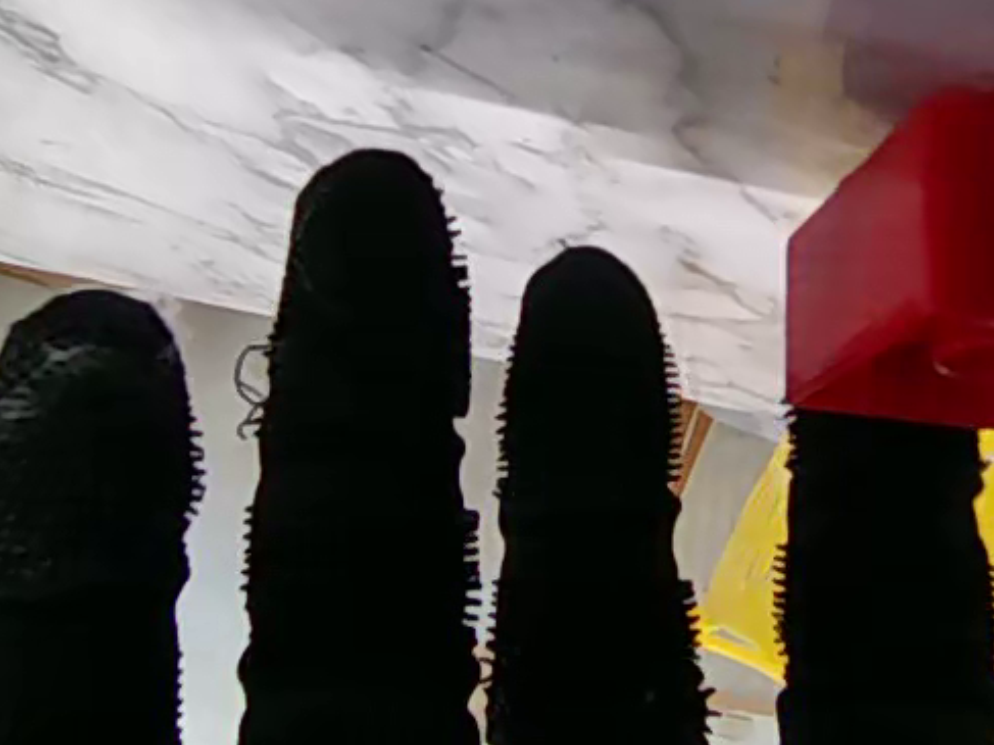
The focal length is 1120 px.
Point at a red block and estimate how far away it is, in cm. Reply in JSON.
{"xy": [923, 339], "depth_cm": 9.1}
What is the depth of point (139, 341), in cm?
9.8
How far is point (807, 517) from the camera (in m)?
0.116
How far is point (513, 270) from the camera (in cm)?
24.6
